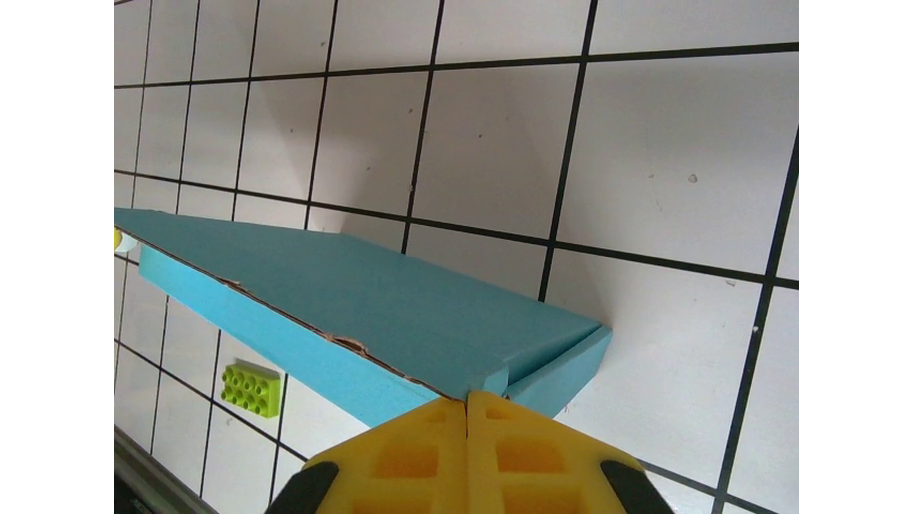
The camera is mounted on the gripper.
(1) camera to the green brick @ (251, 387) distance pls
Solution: The green brick @ (251, 387) appears at a camera distance of 34.9 centimetres.
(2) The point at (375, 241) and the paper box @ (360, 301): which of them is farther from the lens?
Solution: Of the point at (375, 241) and the paper box @ (360, 301), the one farther from the camera is the point at (375, 241).
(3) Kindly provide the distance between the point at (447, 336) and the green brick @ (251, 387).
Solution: The point at (447, 336) and the green brick @ (251, 387) sit about 29.1 centimetres from each other.
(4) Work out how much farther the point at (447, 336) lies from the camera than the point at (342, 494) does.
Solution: The point at (447, 336) sits deeper in the scene than the point at (342, 494), by 6.8 centimetres.
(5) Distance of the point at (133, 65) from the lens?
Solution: The camera depth at the point at (133, 65) is 48.7 centimetres.
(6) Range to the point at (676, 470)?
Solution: The point at (676, 470) has a depth from the camera of 20.0 centimetres.
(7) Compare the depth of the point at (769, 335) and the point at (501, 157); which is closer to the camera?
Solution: The point at (769, 335) and the point at (501, 157) differ in depth, and the closer of them is the point at (769, 335).
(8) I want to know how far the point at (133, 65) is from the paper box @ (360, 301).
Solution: The distance of the point at (133, 65) from the paper box @ (360, 301) is about 54.2 centimetres.
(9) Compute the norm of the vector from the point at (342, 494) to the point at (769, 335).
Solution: The estimated distance from the point at (769, 335) to the point at (342, 494) is 19.8 centimetres.
